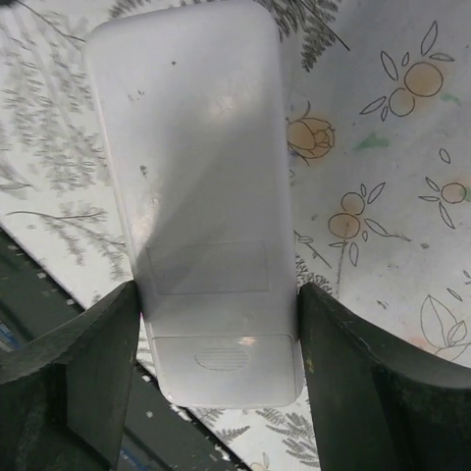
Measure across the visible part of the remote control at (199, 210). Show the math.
Physical span ~ 5.2 cm
Edge pixels: (122, 223), (289, 197)
Span in pixels = sqrt((289 - 122)**2 + (223 - 197)**2) = 169 px
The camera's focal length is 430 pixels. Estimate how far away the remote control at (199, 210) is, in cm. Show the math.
Distance from the camera = focal length * physical span / span in pixels = 430 * 5.2 / 169 = 13.2 cm
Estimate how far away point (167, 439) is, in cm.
25.8
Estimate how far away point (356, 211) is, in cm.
17.2
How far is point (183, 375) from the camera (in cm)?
15.2
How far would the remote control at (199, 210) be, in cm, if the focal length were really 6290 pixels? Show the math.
Distance from the camera = focal length * physical span / span in pixels = 6290 * 5.2 / 169 = 193.5 cm
